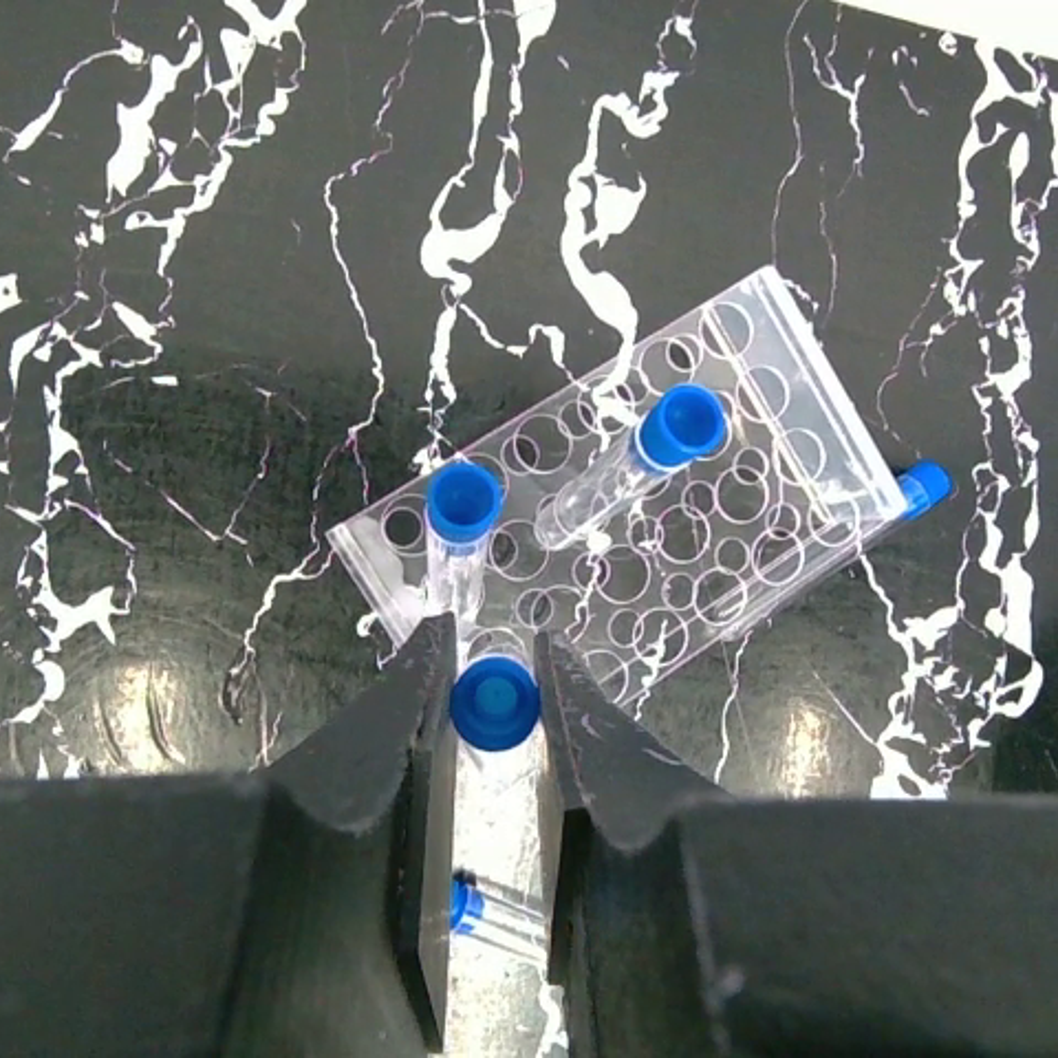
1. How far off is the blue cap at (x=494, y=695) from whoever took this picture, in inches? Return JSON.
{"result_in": 5}
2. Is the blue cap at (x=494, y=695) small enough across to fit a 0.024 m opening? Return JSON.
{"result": true}
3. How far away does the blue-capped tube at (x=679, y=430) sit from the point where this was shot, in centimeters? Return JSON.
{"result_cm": 16}
